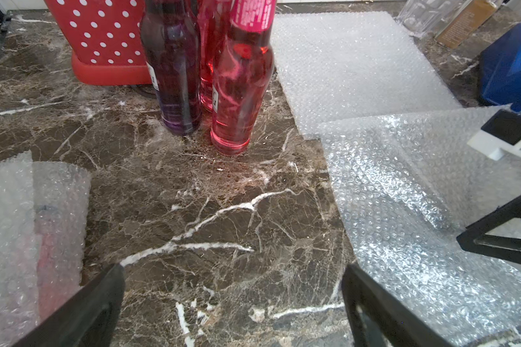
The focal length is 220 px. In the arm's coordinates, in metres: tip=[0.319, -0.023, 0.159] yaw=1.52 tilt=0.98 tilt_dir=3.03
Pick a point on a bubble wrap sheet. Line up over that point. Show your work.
Bubble wrap sheet: at (22, 228)
Spot straight below the gripper: (219, 278)
Error right in the picture ≈ -0.165 m
Error up in the picture ≈ 0.033 m
Picture right, in the arm's axes = (cos(yaw), sin(yaw)) = (cos(1.52), sin(1.52)) = (0.051, 0.999)
Picture up, in the arm's axes = (-sin(yaw), cos(yaw)) = (-0.999, 0.051)
Move = error right × picture right + error up × picture up = -0.165 × (0.051, 0.999) + 0.033 × (-0.999, 0.051) = (-0.041, -0.163) m
Goal = tip + move = (0.319, -0.023) + (-0.041, -0.163) = (0.278, -0.186) m
Length of the move = √((-0.041)² + (-0.163)²) = 0.168 m
Lined up to begin with (within 0.02 m)? 0.168 ≥ 0.02, so no
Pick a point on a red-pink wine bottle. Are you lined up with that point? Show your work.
Red-pink wine bottle: at (243, 72)
Spot straight below the gripper: (219, 278)
Error right in the picture ≈ 0.009 m
Error up in the picture ≈ 0.135 m
Picture right, in the arm's axes = (cos(yaw), sin(yaw)) = (cos(1.52), sin(1.52)) = (0.051, 0.999)
Picture up, in the arm's axes = (-sin(yaw), cos(yaw)) = (-0.999, 0.051)
Move = error right × picture right + error up × picture up = 0.009 × (0.051, 0.999) + 0.135 × (-0.999, 0.051) = (-0.134, 0.016) m
Goal = tip + move = (0.319, -0.023) + (-0.134, 0.016) = (0.185, -0.007) m
Length of the move = √((-0.134)² + 0.016²) = 0.135 m
Lined up (within 0.02 m)? 0.135 ≥ 0.02, so no
